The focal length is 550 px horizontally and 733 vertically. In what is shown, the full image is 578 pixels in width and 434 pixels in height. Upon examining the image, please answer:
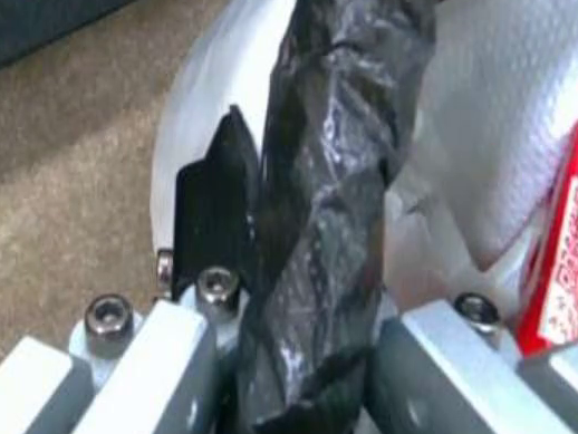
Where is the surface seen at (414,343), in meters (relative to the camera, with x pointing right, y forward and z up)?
(0.019, 0.090, -0.014)

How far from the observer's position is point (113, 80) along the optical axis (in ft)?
1.419

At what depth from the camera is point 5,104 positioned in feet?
1.280

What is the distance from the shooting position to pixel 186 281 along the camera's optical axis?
106mm

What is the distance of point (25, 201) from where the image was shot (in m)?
0.385

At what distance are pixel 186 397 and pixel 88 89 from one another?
38.4 centimetres

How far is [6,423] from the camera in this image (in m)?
0.069

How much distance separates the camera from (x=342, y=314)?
83 mm

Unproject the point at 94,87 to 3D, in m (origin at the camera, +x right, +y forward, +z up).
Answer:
(-0.160, 0.424, 0.079)

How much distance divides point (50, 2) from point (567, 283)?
18.3cm

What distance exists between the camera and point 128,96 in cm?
43.6

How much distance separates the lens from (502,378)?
3.28 inches

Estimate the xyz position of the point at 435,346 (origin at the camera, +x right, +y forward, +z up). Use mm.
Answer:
(22, 88, -14)

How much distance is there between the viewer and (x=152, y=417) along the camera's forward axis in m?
0.072

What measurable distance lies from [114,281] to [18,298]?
7.0 cm
